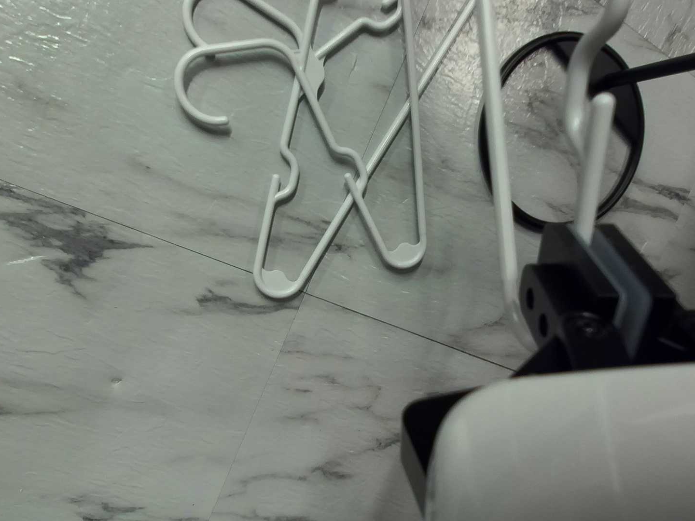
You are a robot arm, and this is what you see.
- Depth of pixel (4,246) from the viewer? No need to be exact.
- 13 inches
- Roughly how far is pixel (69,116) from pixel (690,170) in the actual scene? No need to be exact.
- 20 inches
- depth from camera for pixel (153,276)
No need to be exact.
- 14 inches
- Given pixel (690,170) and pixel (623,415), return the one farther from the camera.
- Pixel (690,170)
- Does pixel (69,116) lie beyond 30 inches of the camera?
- Nope
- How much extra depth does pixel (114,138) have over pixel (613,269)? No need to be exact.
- 8 inches
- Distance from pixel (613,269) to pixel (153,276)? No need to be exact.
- 12 inches
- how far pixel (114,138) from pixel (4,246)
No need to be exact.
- 4 inches
